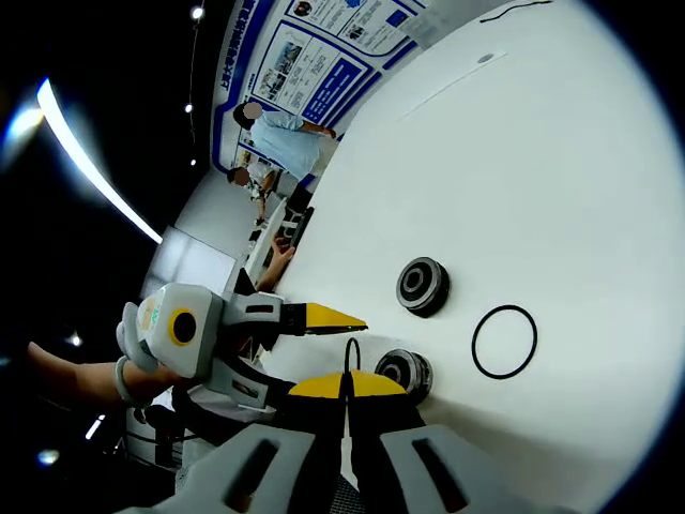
pixel <246, 226> depth ... 397 cm.
depth at pixel <216, 207> ... 378 cm.
depth separation pixel <336, 384> to pixel <503, 177> ... 6 cm.
pixel <515, 282> depth estimate ... 11 cm.
pixel <469, 401> z distance from camera ... 10 cm.
